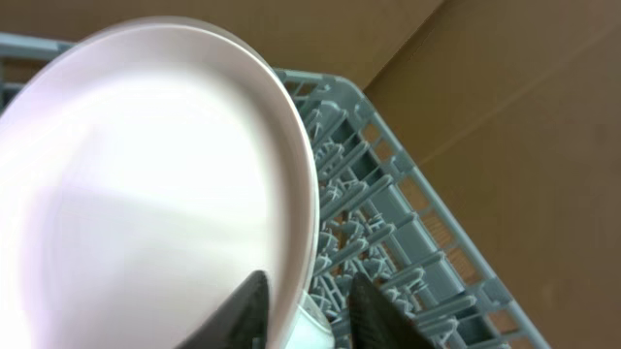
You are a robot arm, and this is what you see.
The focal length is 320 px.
Checking the grey dish rack seen at (389, 194) against the round white plate seen at (146, 194), the one with less depth is the round white plate.
Measured point to point, the point at (241, 18) and the round white plate seen at (146, 194) are 25.8 cm apart.
The estimated depth of the point at (430, 306) from the camera is 38.8 cm.
The depth of the point at (116, 27) is 27.6 cm.
The point at (116, 27) and the point at (430, 306) are 45.0 cm apart.
